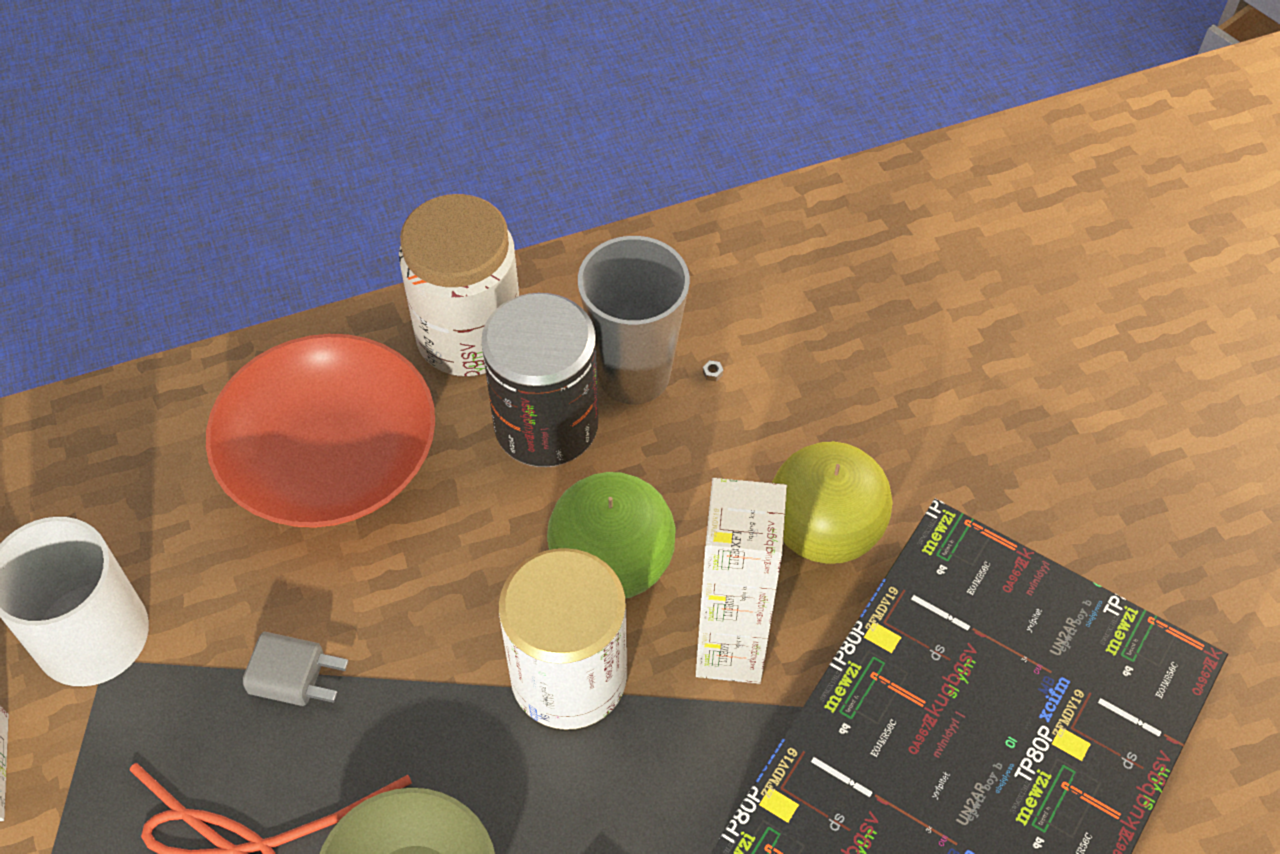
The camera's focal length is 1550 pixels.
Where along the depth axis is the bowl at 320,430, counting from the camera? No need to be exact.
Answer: 1095 millimetres
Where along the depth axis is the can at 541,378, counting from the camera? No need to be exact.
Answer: 992 millimetres
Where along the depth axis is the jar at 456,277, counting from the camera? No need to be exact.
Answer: 1026 millimetres
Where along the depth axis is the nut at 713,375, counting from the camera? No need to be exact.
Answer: 1117 millimetres
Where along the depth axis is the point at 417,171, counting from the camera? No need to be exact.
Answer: 2118 millimetres
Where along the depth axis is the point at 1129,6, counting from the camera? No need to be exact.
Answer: 2292 millimetres
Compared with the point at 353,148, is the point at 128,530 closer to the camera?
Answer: yes
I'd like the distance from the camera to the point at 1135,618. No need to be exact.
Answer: 965 millimetres
